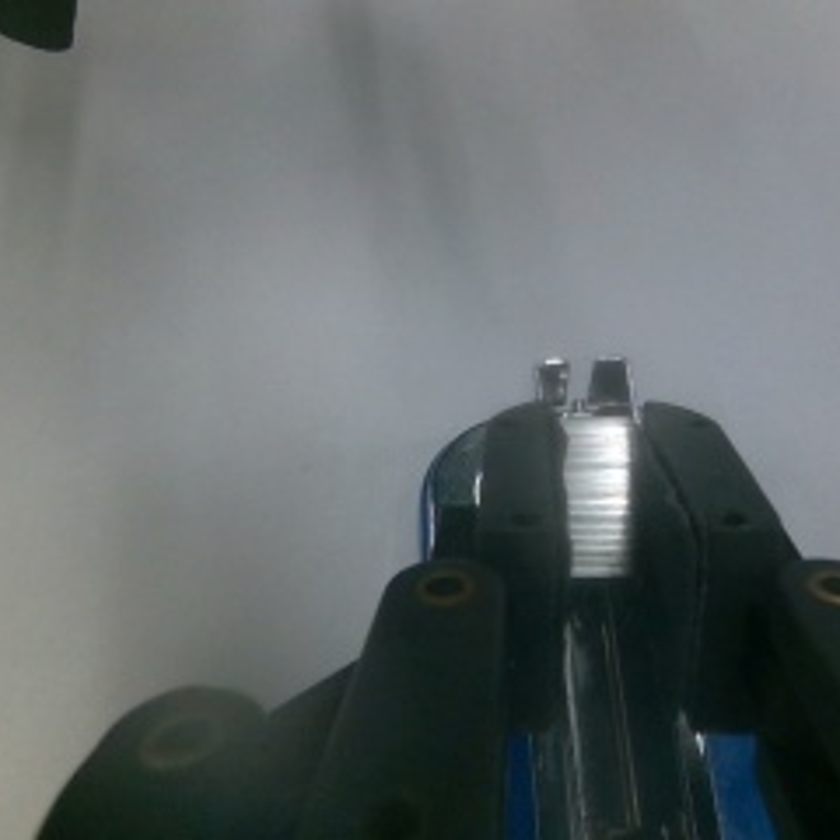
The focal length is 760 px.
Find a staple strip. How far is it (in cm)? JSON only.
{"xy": [596, 491], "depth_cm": 9.4}
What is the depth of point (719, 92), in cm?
20.9
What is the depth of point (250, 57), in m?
0.217
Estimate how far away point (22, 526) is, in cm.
14.8
